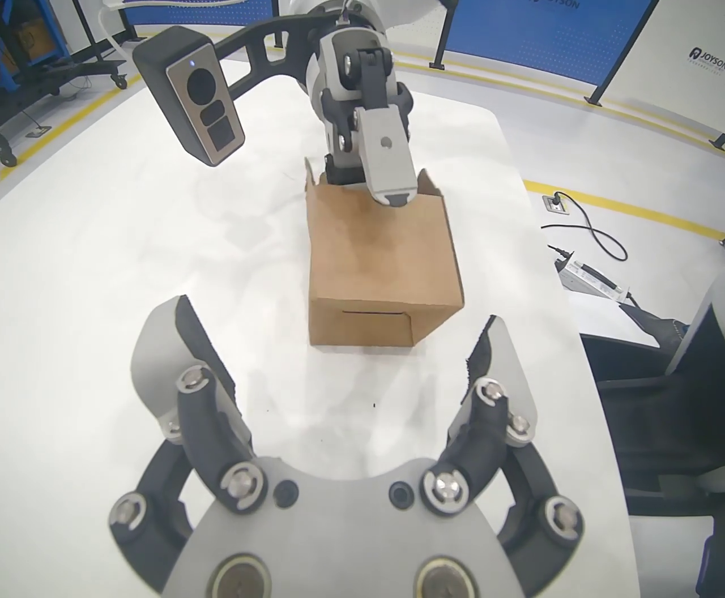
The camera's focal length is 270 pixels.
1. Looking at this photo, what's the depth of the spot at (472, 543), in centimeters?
The camera is 5.0 centimeters from the spot at (472, 543).
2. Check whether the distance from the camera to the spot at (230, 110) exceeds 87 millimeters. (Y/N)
Y
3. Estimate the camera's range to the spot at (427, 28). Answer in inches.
85.2 inches from the camera.
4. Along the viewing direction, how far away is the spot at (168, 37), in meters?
It's 0.124 meters away.
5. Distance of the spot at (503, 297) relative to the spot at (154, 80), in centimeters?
29.4 centimeters or so.
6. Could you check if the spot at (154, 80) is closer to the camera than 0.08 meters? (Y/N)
N
